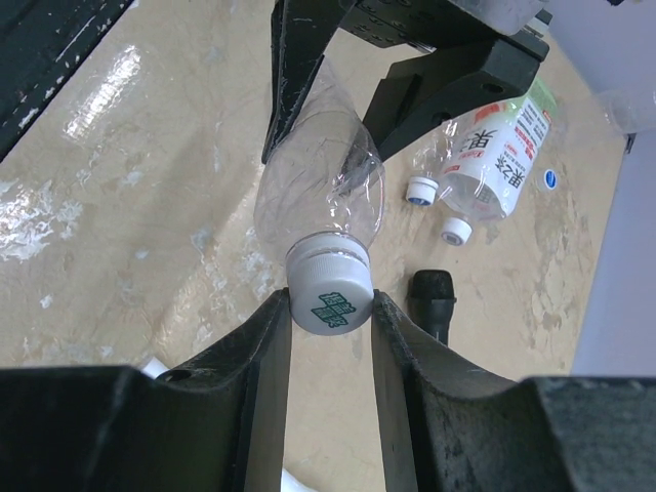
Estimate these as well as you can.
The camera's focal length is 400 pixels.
If I drew a straight line from the white cap @ (328, 290) to the spot at pixel (195, 453), how long would it be? Reply in plain English.
Straight-line distance, the white cap @ (328, 290) to the spot at pixel (195, 453): 9.3 cm.
Roughly how far is the spot at pixel (23, 424) from the spot at pixel (360, 258) in the actual scene? Answer in a sentence.
The direct distance between the spot at pixel (23, 424) and the spot at pixel (360, 258) works out to 11.6 cm.
Looking at this photo, what's the depth of the spot at pixel (397, 57)? Answer in a sentence.
The depth at the spot at pixel (397, 57) is 45.9 cm.
Please tell me the depth of the white cap @ (328, 290) as seen from the camera. Answer in a sentence.
Along the camera's viewing axis, the white cap @ (328, 290) is 13.0 cm out.
Guess how far the spot at pixel (195, 453) is from the lens. Answer in a sentence.
The spot at pixel (195, 453) appears at a camera distance of 3.8 cm.
